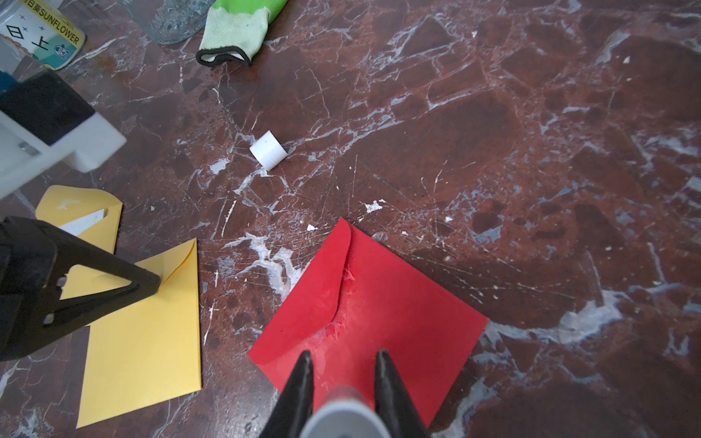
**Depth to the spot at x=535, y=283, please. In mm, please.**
143 mm

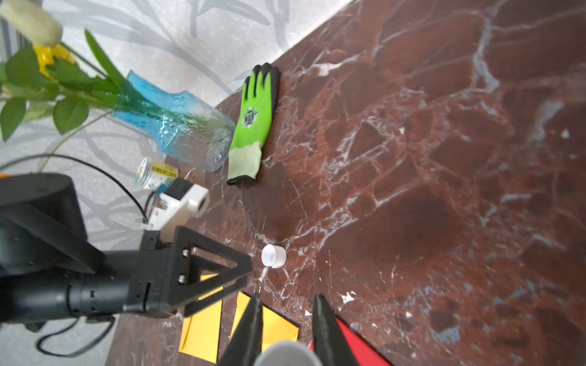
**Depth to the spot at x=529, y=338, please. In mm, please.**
126 mm

